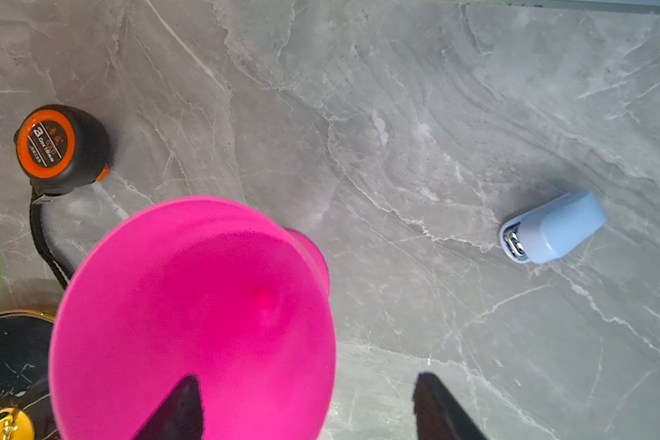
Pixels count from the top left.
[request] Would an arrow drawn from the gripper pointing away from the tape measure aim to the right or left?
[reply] right
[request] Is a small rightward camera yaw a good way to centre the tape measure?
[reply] no
